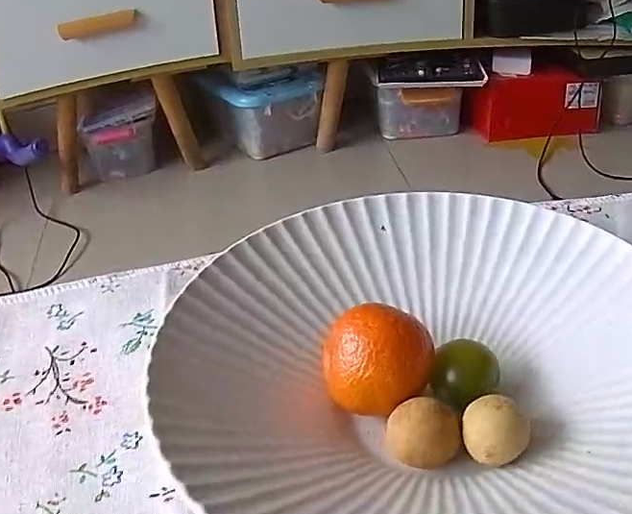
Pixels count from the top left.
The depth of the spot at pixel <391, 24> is 107 centimeters.
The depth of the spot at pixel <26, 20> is 96 centimeters.
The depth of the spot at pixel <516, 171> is 111 centimeters.
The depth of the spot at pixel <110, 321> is 33 centimeters.
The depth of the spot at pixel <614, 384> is 24 centimeters.
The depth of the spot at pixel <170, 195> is 112 centimeters.
